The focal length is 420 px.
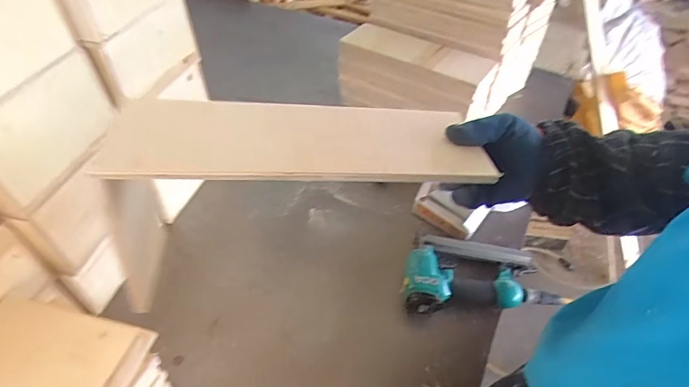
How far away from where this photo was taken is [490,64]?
0.936 m

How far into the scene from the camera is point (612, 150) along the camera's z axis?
0.434m

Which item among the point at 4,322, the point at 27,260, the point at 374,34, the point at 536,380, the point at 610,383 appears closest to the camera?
the point at 610,383

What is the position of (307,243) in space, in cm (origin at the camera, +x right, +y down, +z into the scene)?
(-7.1, 9.5, 79.8)

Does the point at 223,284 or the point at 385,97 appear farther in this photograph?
the point at 385,97

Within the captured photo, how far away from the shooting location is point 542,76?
124.0 cm

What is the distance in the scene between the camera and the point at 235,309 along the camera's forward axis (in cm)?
68.9

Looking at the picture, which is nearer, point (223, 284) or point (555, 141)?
point (555, 141)

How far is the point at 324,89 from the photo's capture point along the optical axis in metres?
1.211

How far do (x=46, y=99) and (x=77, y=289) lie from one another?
11.72 inches

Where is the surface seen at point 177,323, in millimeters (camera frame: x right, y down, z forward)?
(-271, 211, 678)

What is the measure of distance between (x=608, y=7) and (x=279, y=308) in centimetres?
193.7

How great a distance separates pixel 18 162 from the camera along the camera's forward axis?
19.77 inches

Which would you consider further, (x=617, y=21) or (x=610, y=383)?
(x=617, y=21)

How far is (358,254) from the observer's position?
2.598ft

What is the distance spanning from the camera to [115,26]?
0.588 metres

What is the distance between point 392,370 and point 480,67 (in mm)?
659

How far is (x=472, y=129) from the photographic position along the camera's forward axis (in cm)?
42.0

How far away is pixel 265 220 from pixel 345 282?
19.8cm

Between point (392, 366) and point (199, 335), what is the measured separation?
0.308 metres

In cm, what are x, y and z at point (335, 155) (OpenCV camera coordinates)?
(-1.1, -4.5, 50.4)

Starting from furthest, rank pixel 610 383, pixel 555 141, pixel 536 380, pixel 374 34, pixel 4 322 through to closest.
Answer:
pixel 374 34, pixel 4 322, pixel 555 141, pixel 536 380, pixel 610 383

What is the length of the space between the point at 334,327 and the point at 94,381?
348 millimetres
